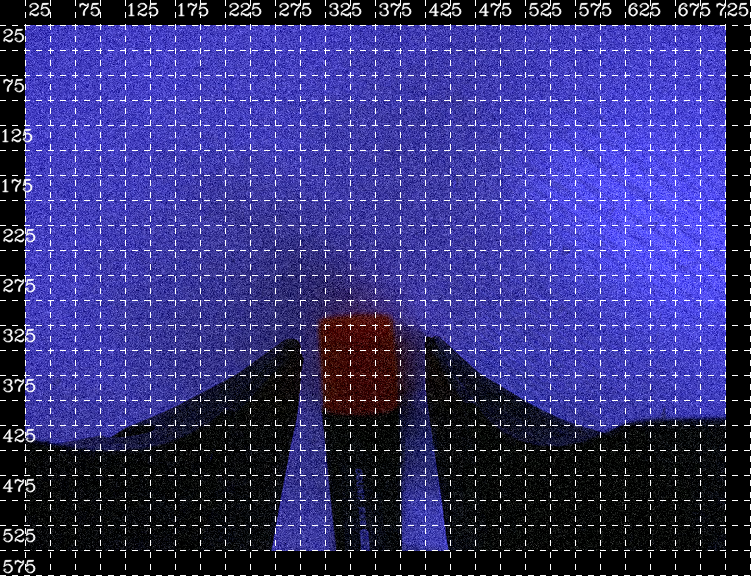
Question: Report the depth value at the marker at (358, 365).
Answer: 0.143 m

